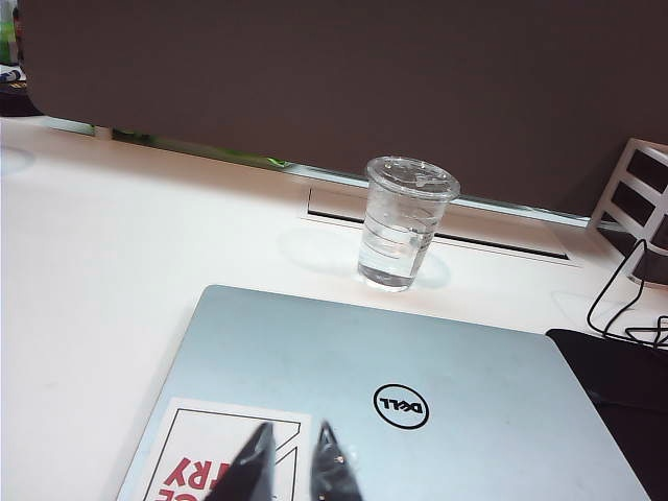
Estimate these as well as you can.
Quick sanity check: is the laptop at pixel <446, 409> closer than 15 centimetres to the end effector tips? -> No.
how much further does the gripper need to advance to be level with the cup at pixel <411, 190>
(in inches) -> 13.7 inches or so.
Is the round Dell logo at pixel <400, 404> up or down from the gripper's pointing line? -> Shift down.
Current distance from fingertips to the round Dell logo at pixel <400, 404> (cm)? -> Looks like 25.6 centimetres.
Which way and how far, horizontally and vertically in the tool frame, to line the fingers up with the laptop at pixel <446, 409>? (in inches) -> It's 3.2 inches right and 7.3 inches down in the gripper's frame.
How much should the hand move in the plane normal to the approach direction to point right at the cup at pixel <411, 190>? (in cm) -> To line the gripper up with the cup at pixel <411, 190> in its own frame, it should move 7.0 centimetres right and 8.4 centimetres down.
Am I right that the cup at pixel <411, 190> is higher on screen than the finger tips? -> Yes.
